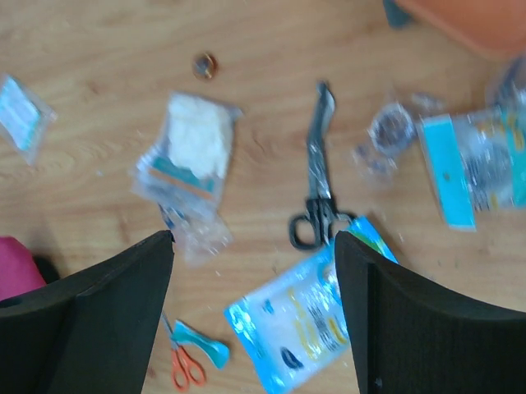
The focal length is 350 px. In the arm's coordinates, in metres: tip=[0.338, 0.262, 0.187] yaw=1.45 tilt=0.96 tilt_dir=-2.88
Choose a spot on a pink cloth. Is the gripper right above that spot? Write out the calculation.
Pink cloth: pixel (6, 277)
Going straight down, the gripper lands at: (351, 218)
Offset right in the picture ≈ -0.421 m
Offset up in the picture ≈ -0.087 m
Picture right, in the arm's axes = (cos(yaw), sin(yaw)) = (cos(1.45), sin(1.45)) = (0.121, 0.993)
Picture up, in the arm's axes = (-sin(yaw), cos(yaw)) = (-0.993, 0.121)
Move = offset right × picture right + offset up × picture up = -0.421 × (0.121, 0.993) + (-0.087) × (-0.993, 0.121) = (0.035, -0.429) m
New position = tip + move = (0.338, 0.262) + (0.035, -0.429) = (0.373, -0.167) m
Distance to move = √(0.035² + (-0.429)²) = 0.430 m
Lined up (within 0.02 m)? 0.430 ≥ 0.02, so no
